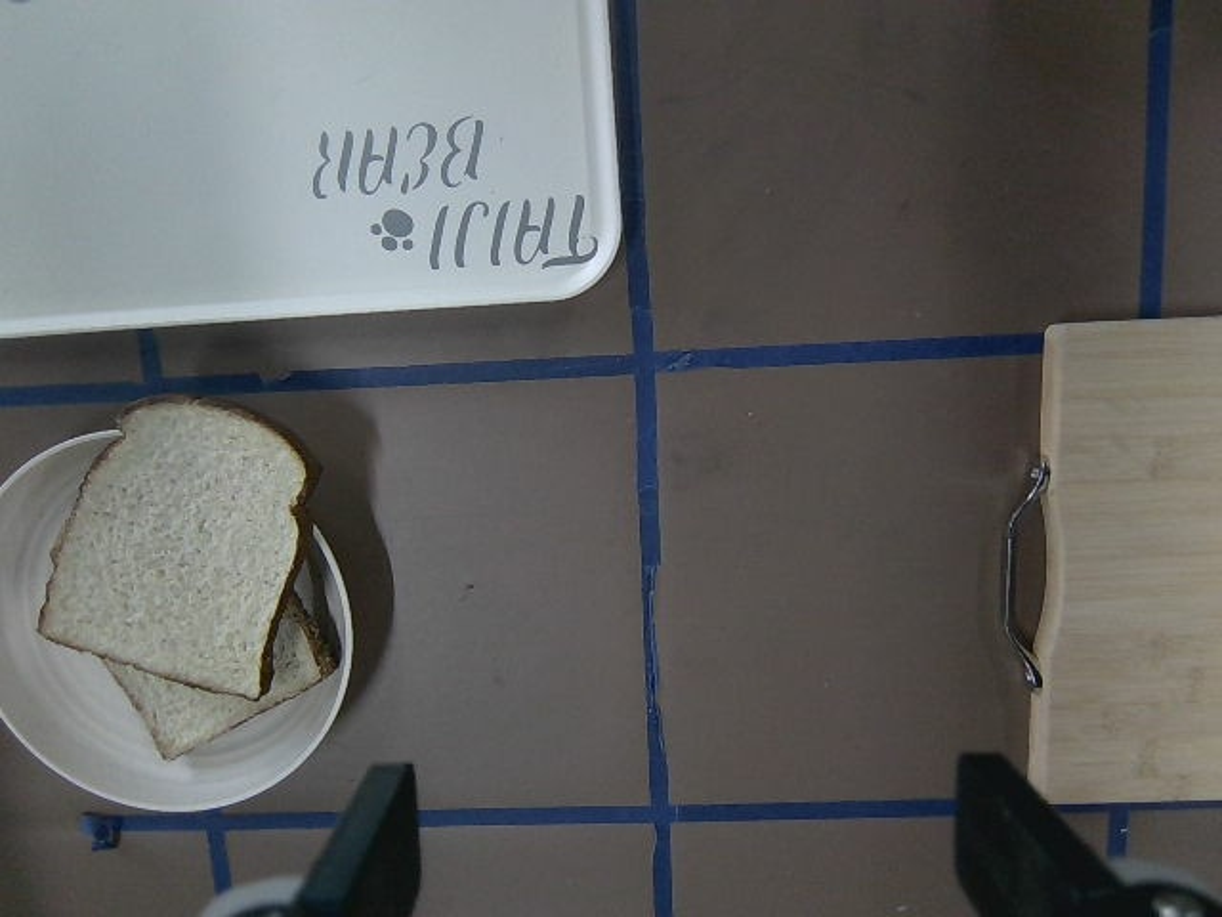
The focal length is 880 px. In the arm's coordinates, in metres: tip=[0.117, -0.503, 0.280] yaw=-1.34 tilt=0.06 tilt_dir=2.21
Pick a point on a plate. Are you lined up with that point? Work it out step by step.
Plate: at (79, 746)
Going straight down, the gripper lands at: (673, 508)
Offset right in the image ≈ -0.314 m
Offset up in the image ≈ -0.125 m
Image right, in the arm's axes = (cos(yaw), sin(yaw)) = (cos(-1.34), sin(-1.34)) = (0.229, -0.973)
Image up, in the arm's axes = (-sin(yaw), cos(yaw)) = (0.973, 0.229)
Move = offset right * image right + offset up * image up = -0.314 * (0.229, -0.973) + (-0.125) * (0.973, 0.229) = (-0.194, 0.277) m
Goal = tip + move = (0.117, -0.503) + (-0.194, 0.277) = (-0.077, -0.226) m
Distance to move = sqrt((-0.194)^2 + 0.277^2) = 0.338 m
Lined up (within 0.02 m)? 0.338 >= 0.02, so no
